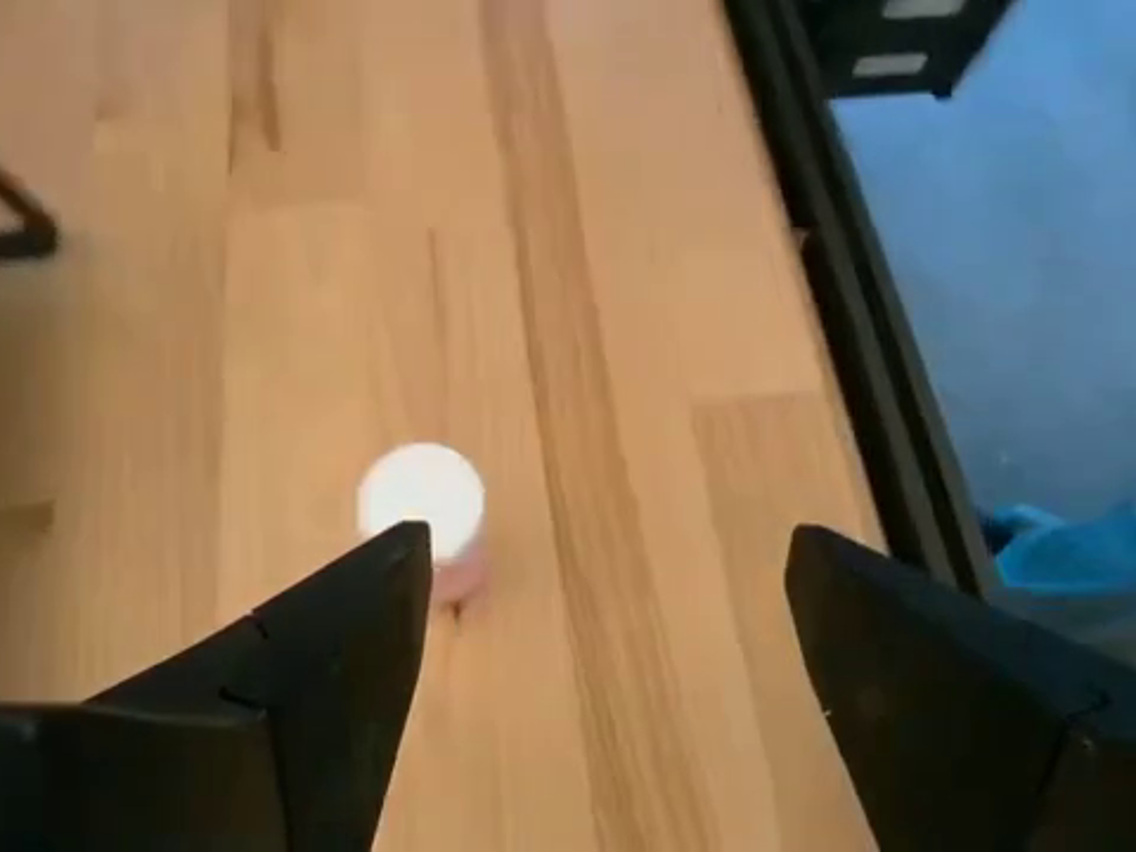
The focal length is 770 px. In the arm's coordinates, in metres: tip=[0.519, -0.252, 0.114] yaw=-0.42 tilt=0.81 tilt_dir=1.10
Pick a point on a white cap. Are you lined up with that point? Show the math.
White cap: at (422, 483)
Going straight down, the gripper lands at: (561, 681)
Error right in the image ≈ -0.034 m
Error up in the image ≈ 0.031 m
Image right, in the arm's axes = (cos(yaw), sin(yaw)) = (cos(-0.42), sin(-0.42)) = (0.913, -0.408)
Image up, in the arm's axes = (-sin(yaw), cos(yaw)) = (0.408, 0.913)
Move = error right * image right + error up * image up = -0.034 * (0.913, -0.408) + 0.031 * (0.408, 0.913) = (-0.018, 0.042) m
Goal = tip + move = (0.519, -0.252) + (-0.018, 0.042) = (0.501, -0.210) m
Distance to move = sqrt((-0.018)^2 + 0.042^2) = 0.046 m
Lined up (within 0.02 m)? 0.046 >= 0.02, so no
